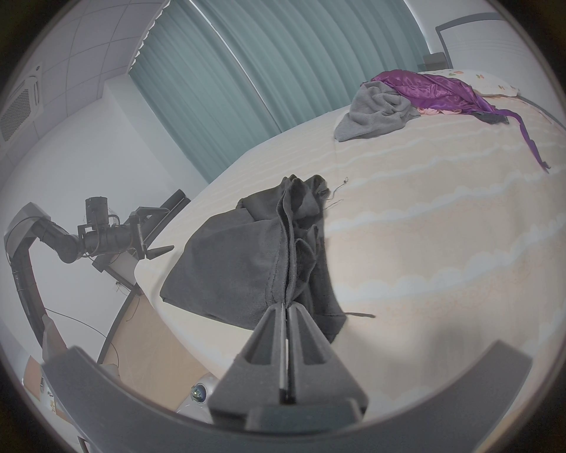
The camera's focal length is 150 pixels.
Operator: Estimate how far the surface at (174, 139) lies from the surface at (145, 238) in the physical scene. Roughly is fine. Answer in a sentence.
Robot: I'd say 1601 mm.
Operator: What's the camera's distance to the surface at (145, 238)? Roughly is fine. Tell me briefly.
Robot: 1574 mm.
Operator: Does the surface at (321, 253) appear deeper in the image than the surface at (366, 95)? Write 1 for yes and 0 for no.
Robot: 0
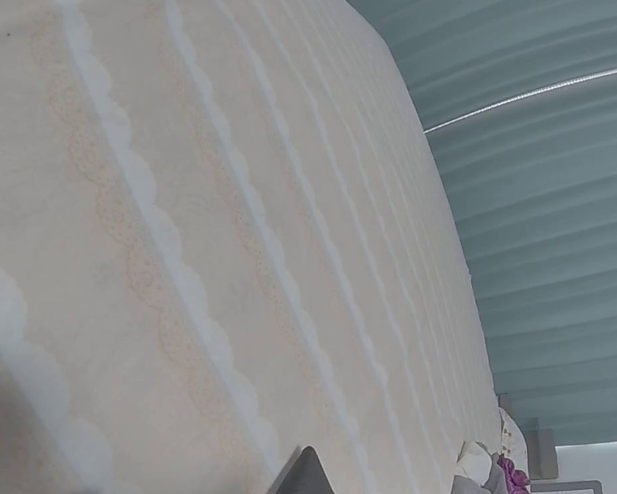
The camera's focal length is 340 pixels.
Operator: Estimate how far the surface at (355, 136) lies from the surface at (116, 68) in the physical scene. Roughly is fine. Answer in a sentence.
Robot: I'd say 324 mm.
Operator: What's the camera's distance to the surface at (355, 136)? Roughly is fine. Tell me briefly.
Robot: 440 mm.
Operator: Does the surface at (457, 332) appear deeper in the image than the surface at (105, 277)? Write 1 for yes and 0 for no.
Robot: 1
